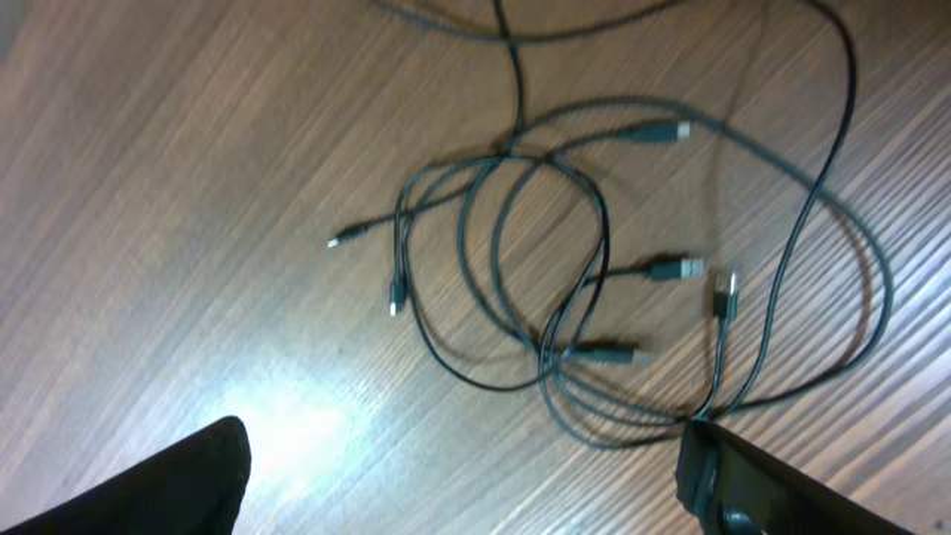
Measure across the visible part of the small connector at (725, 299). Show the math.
Physical size ≈ 3.0 cm
Edge pixels: (725, 272), (725, 321)
Size in pixels = 321 - 272 = 49 px
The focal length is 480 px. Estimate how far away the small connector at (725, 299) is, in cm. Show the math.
Distance from the camera = focal length · physical size / size in pixels = 480 · 3.0 / 49 = 29.4 cm
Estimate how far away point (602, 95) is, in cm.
29.3
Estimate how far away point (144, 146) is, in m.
0.35
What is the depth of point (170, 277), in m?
0.36
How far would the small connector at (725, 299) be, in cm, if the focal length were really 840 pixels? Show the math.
Distance from the camera = focal length · physical size / size in pixels = 840 · 3.0 / 49 = 51.4 cm
